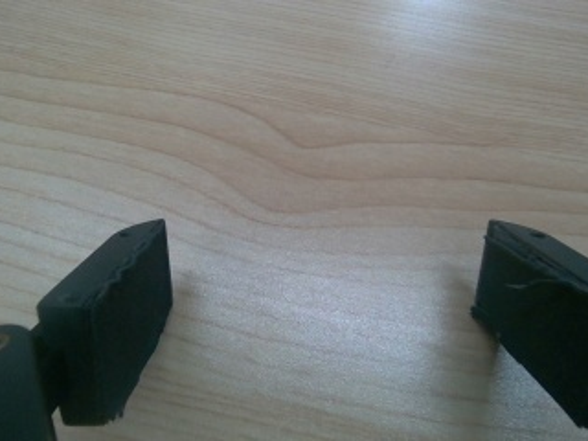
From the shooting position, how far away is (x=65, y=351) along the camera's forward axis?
0.198ft

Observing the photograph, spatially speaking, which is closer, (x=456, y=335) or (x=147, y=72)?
(x=456, y=335)

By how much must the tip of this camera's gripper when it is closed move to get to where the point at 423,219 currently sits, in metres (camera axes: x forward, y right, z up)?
(0.002, 0.029, 0.007)

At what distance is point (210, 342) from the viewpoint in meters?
0.098

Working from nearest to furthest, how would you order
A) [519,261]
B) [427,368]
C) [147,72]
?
[519,261]
[427,368]
[147,72]

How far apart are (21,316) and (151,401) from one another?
0.041 meters

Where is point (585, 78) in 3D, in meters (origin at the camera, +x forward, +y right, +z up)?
(0.142, 0.104, 0.051)

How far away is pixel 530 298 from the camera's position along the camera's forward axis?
0.072m

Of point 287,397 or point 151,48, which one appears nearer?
point 287,397

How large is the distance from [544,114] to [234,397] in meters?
0.131

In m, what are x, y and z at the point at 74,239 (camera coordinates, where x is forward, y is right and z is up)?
(0.110, -0.061, -0.005)

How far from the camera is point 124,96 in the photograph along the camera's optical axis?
0.137m

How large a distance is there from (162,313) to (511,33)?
16.0 cm

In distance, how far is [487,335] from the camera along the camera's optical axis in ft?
0.324

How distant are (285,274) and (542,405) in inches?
2.65

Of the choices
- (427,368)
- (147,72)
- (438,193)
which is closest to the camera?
(427,368)

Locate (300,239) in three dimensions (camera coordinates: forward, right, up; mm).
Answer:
(111, 2, -5)

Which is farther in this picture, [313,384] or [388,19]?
[388,19]

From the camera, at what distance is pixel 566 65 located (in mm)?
145

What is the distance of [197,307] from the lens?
0.102 metres

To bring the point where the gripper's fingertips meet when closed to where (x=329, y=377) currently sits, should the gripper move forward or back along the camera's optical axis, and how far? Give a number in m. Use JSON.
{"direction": "back", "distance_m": 0.019}

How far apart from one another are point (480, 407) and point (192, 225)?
3.36 inches

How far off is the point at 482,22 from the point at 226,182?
0.121m

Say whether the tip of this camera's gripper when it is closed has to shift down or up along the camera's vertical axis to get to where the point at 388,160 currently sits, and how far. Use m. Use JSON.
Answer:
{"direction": "up", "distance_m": 0.025}

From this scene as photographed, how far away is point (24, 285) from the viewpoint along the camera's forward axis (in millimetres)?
104

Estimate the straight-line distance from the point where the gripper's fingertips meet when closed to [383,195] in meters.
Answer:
0.024

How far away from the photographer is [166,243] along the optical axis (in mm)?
86
